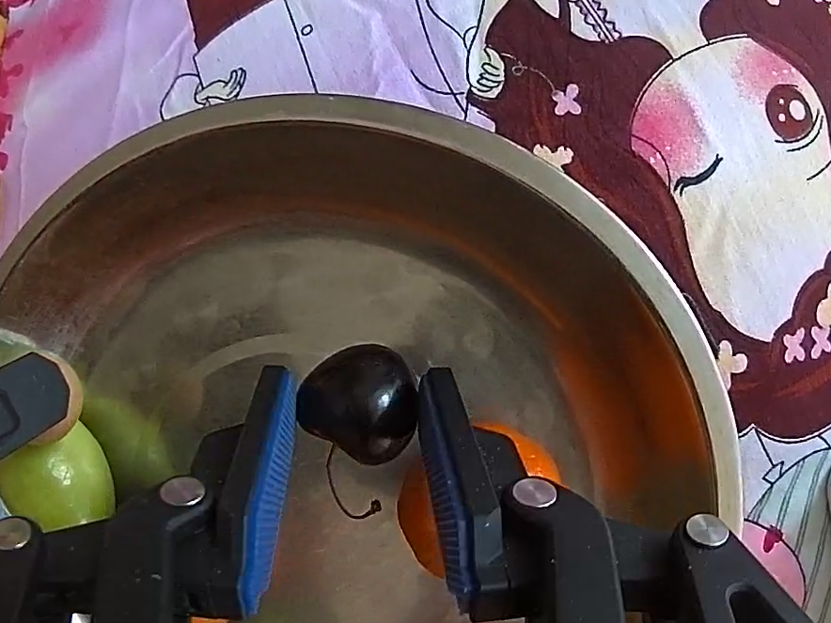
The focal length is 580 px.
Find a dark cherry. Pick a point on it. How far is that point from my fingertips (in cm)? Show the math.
Where the fingertips would meet: at (354, 390), depth ≈ 12.9 cm
Dark cherry: at (357, 401), depth ≈ 11.7 cm
Forward = object depth − fingertip depth = 11.7 − 12.9 = -1.2 cm
Right of the fingertips ≈ 0.1 cm
Down from the fingertips ≈ -0.1 cm
Distance = √(forward² + right² + down²) = √((-1.2)² + 0.1² + (-0.1)²) = 1.2 cm
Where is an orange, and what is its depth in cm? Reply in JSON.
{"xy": [415, 512], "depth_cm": 12.6}
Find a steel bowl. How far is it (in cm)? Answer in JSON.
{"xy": [243, 236], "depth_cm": 17.3}
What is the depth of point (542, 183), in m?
0.126
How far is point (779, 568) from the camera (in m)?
0.115
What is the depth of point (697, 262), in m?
0.140
